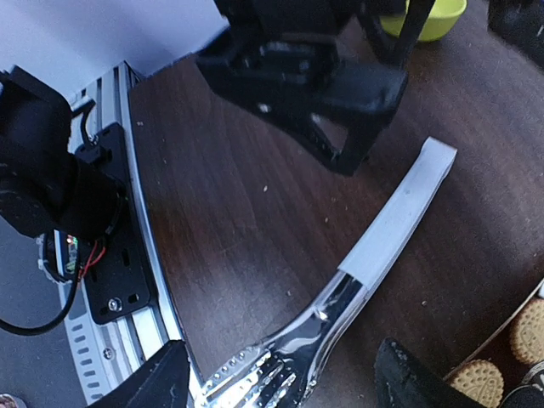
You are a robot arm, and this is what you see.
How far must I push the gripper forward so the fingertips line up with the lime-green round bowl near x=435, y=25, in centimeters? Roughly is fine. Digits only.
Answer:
19
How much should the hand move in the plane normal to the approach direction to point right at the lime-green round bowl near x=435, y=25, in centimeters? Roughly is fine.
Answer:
right: 15, up: 15
